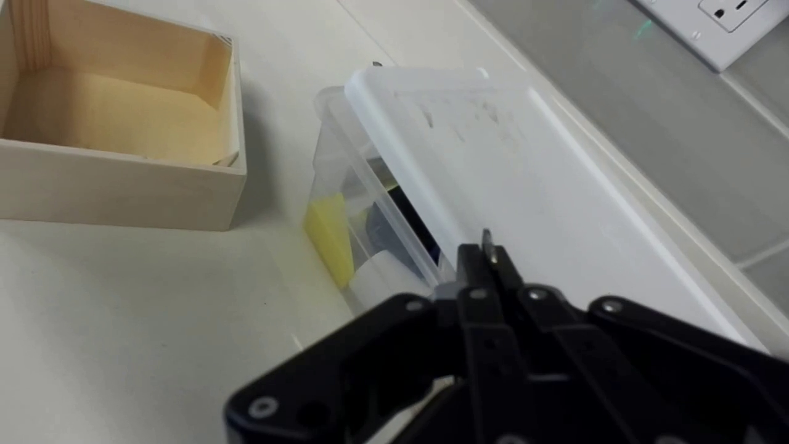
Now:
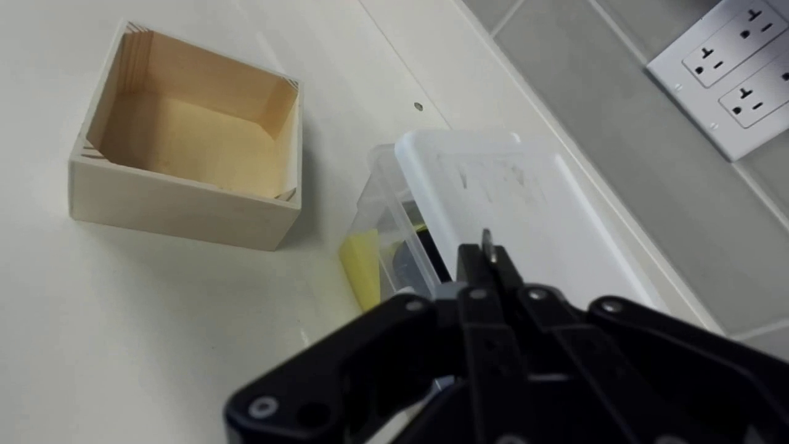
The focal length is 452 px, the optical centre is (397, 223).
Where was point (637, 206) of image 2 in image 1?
[622, 139]
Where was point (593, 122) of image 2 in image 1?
[566, 53]
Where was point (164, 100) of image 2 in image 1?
[78, 76]
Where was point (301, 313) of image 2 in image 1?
[266, 295]
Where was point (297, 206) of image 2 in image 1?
[242, 171]
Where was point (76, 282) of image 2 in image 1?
out of view
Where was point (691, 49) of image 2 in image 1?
out of view
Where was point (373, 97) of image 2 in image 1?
[326, 58]
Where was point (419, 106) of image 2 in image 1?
[378, 64]
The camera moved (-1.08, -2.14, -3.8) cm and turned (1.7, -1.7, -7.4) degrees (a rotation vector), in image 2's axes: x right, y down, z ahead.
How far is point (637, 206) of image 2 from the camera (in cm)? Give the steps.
Match in image 1: (622, 139)
Lens distortion: small
Corrected for the turn = (622, 139) rotated by (-1.7, 1.7, 7.4) degrees = (646, 182)
Disparity in y = 182 - 206 = -24 px
Pixels from centre = 182 - 223 = -41 px
Depth = (focal length · move down - pixels from centre · move ahead) / disparity = (452 · (-2.14) - (-41) · (-3.8)) / (-24) = (-967.28 - 155.8) / (-24) = -1123.08 / (-24) = 46.8 cm
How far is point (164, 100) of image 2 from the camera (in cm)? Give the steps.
Match in image 1: (78, 76)
Lens distortion: small
Corrected for the turn = (78, 76) rotated by (-1.7, 1.7, 7.4) degrees = (121, 56)
Disparity in y = 56 - 100 = -44 px
Pixels from centre = 56 - 223 = -167 px
Depth = (focal length · move down - pixels from centre · move ahead) / disparity = (452 · (-2.14) - (-167) · (-3.8)) / (-44) = (-967.28 - 634.6) / (-44) = -1601.88 / (-44) = 36.4 cm
